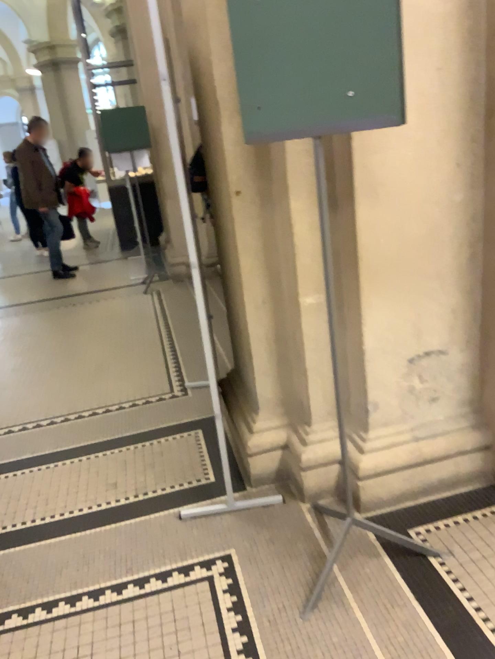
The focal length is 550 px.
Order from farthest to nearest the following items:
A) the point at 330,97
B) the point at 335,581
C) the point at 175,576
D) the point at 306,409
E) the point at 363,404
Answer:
the point at 306,409 → the point at 363,404 → the point at 175,576 → the point at 335,581 → the point at 330,97

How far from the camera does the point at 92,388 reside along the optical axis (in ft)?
12.0

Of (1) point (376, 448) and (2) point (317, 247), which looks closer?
(2) point (317, 247)

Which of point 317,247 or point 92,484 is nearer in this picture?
point 317,247

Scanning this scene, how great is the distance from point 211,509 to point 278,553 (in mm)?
396

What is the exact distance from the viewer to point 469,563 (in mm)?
1861

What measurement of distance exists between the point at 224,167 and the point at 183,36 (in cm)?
52

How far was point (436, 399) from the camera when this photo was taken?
7.15 ft

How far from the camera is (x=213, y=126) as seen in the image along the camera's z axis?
2166 mm

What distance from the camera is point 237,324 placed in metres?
2.38

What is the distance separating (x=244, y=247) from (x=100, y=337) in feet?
9.14

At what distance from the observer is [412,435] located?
218 centimetres

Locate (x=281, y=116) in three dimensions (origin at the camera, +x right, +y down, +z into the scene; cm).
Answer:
(9, -58, 153)

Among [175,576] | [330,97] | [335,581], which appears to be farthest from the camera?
[175,576]

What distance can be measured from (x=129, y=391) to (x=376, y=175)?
226cm

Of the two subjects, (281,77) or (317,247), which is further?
(317,247)

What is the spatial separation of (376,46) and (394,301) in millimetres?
944

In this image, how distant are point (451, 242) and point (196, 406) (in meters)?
1.79

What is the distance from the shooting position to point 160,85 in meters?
1.79

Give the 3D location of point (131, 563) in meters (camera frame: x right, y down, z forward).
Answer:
(-0.44, 0.88, 2.06)

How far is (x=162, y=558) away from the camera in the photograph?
2068 mm

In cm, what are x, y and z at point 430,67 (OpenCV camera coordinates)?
(59, -84, 178)

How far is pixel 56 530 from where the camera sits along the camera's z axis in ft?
7.54
